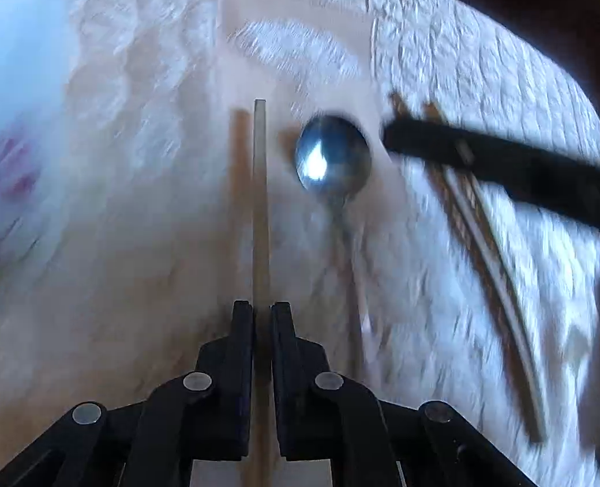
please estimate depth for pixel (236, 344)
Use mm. approx. 95 mm
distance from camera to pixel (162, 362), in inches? approx. 4.3 in
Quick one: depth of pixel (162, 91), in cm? approx. 14.5 cm
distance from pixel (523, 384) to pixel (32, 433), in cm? approx. 23.4 cm
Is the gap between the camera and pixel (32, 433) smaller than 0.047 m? no
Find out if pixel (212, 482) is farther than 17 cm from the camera no
